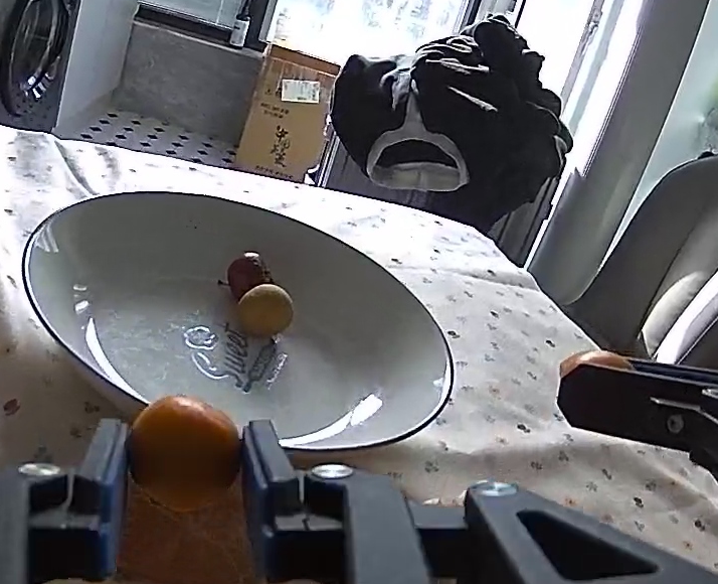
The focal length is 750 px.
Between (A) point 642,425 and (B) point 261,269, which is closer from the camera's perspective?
(A) point 642,425

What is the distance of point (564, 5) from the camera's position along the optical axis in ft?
6.54

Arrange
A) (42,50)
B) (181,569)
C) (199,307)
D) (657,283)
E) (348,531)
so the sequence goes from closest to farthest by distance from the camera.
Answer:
(348,531) → (181,569) → (199,307) → (657,283) → (42,50)

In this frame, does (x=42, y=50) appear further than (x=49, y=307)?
Yes

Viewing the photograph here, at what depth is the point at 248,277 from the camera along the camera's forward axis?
39.1 centimetres

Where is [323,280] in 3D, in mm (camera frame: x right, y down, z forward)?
(-20, -6, 420)

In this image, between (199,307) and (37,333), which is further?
(199,307)

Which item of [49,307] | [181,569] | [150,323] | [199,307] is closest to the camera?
[181,569]

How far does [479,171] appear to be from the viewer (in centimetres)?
130.2

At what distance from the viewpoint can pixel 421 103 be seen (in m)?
1.30

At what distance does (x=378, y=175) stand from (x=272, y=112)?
129.3 centimetres

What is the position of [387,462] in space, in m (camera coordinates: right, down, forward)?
(0.015, 0.078, 0.338)

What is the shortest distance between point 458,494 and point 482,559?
25.6 centimetres

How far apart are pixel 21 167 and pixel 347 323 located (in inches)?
9.78

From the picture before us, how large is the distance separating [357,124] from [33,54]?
1.02 m

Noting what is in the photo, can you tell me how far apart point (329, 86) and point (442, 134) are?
130.4 cm

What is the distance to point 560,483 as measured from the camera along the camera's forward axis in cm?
37.2

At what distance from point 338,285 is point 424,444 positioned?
4.18 inches

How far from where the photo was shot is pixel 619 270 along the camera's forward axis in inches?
53.47

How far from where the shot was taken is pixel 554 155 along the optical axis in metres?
1.29

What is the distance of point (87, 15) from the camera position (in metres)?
2.12

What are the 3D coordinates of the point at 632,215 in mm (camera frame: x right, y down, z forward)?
(544, -140, 1400)

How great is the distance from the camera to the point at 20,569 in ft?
0.23
